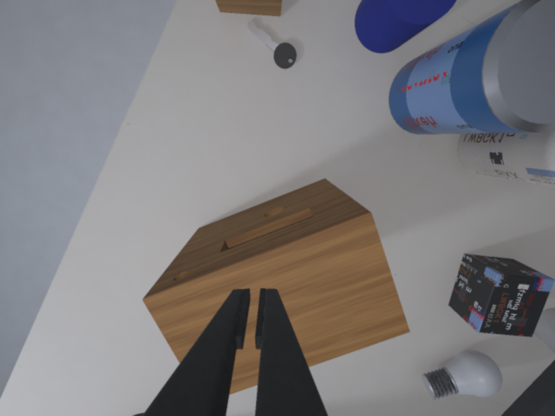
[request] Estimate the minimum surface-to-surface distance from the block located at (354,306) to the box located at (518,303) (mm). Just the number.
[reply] 118
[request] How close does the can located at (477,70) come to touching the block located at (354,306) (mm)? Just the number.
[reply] 80
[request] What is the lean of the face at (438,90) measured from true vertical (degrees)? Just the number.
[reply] 0
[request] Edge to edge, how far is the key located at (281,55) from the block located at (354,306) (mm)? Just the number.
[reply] 103
